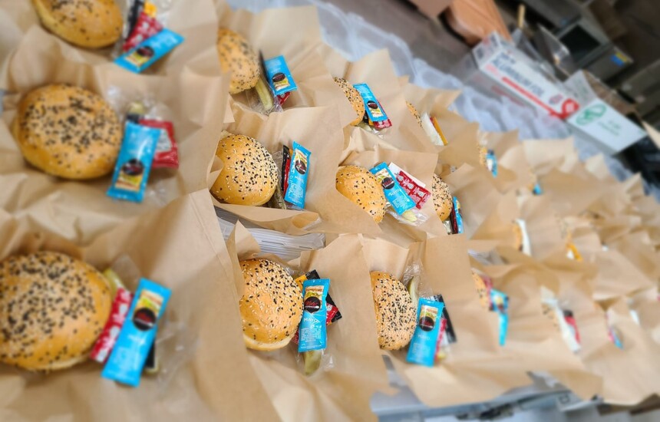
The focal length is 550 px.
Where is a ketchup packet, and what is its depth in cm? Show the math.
Position in the image: (112, 326)
Opposite edges: (97, 361), (127, 290)
Apparent size = √((127 - 97)² + (361 - 290)²) = 77 px
Actual size ≈ 7.2 cm
Distance from the camera = focal length × actual size / apparent size = 550 × 7.2 / 77 = 51.4 cm
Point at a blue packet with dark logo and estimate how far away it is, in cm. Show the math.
Position in the image: (136, 334)
Opposite edges: (118, 381), (156, 284)
Apparent size = √((156 - 118)² + (381 - 284)²) = 104 px
Actual size ≈ 9.7 cm
Distance from the camera = focal length × actual size / apparent size = 550 × 9.7 / 104 = 51.3 cm
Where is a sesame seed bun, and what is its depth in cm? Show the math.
Position in the image: (67, 132)
Opposite edges: (18, 110), (118, 153)
Apparent size = √((118 - 18)² + (153 - 110)²) = 109 px
Actual size ≈ 10.4 cm
Distance from the camera = focal length × actual size / apparent size = 550 × 10.4 / 109 = 52.5 cm
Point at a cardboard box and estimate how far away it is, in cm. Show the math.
Position in the image: (519, 77)
Opposite edges: (473, 51), (575, 110)
Apparent size = √((575 - 473)² + (110 - 51)²) = 118 px
Actual size ≈ 26.7 cm
Distance from the camera = focal length × actual size / apparent size = 550 × 26.7 / 118 = 124.4 cm
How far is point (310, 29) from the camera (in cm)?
73.9
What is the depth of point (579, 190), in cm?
117.0
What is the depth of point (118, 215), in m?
0.522
